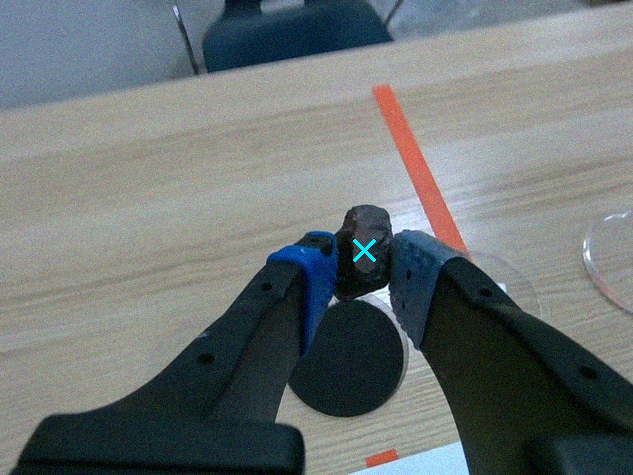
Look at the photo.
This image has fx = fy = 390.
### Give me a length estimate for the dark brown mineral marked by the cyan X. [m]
~0.032 meters

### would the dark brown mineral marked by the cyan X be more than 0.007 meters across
Yes

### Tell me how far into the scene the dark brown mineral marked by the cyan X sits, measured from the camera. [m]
~0.134 meters

